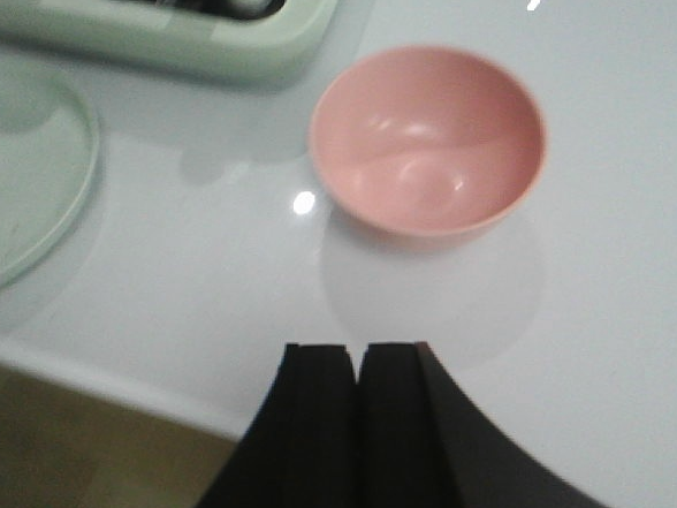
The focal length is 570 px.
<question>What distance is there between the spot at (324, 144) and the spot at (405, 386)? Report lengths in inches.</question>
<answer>9.5 in</answer>
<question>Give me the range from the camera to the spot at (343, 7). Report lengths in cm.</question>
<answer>46.7 cm</answer>
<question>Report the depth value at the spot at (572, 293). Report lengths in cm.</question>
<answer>34.0 cm</answer>
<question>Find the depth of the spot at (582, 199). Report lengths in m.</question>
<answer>0.373 m</answer>
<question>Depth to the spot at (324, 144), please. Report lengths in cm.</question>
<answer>33.1 cm</answer>
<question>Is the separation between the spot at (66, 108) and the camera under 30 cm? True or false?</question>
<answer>False</answer>
